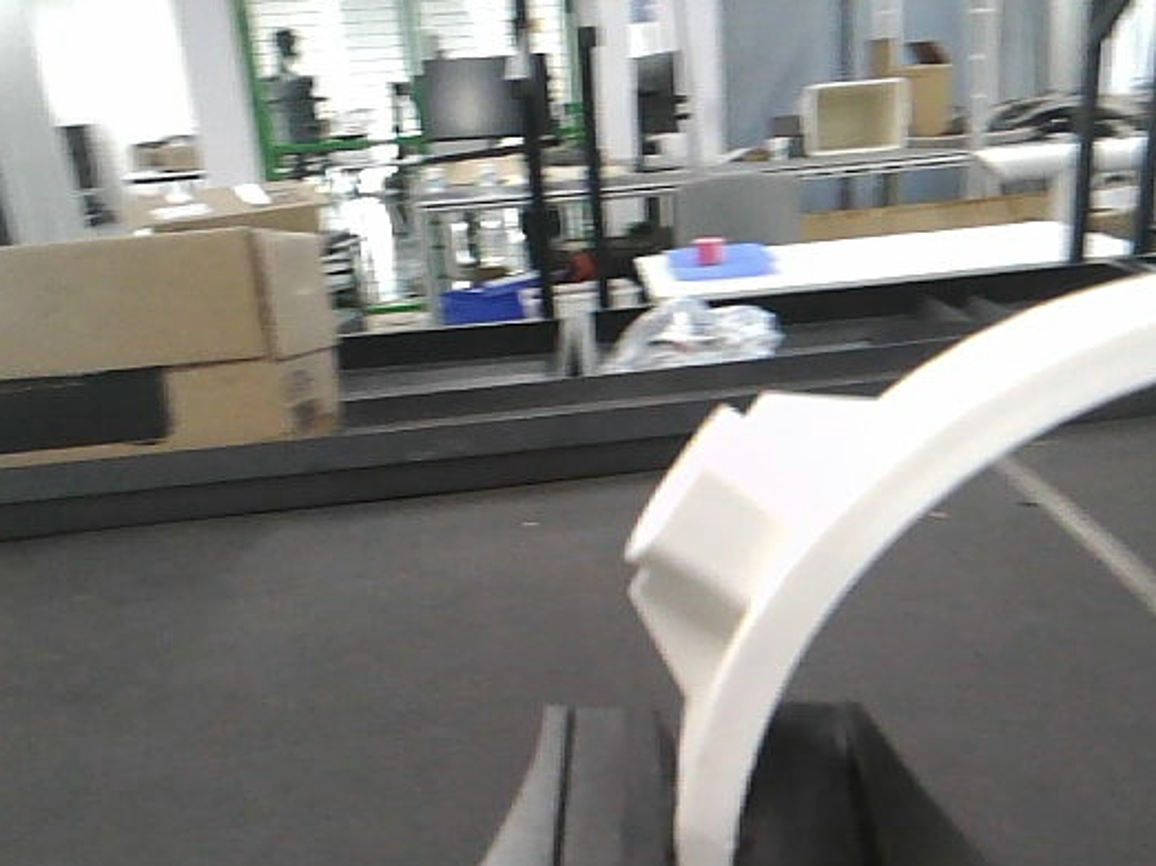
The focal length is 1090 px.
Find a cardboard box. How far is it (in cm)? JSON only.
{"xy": [224, 293], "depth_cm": 103.0}
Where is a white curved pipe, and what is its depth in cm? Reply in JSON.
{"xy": [789, 492], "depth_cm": 9.6}
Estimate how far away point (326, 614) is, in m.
0.922
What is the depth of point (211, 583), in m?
0.996
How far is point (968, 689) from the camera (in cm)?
74.8
